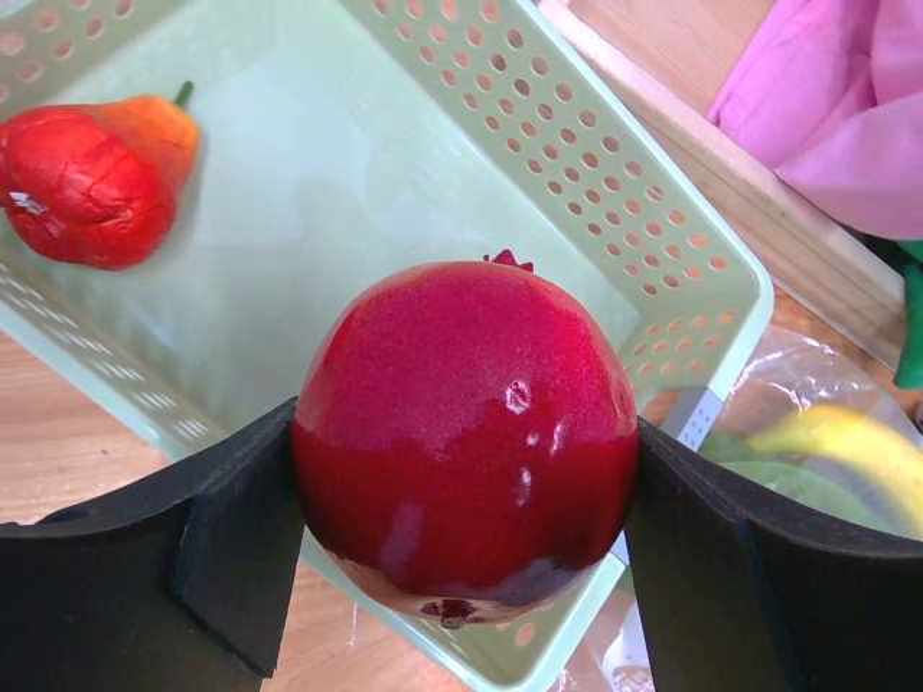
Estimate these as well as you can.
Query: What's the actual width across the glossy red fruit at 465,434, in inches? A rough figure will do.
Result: Probably around 3 in.
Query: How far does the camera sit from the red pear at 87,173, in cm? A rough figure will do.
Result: It's 18 cm away.
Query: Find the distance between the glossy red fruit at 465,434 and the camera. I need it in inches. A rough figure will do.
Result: The camera is 4 in from the glossy red fruit at 465,434.
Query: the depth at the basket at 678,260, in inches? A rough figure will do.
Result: About 11 in from the camera.
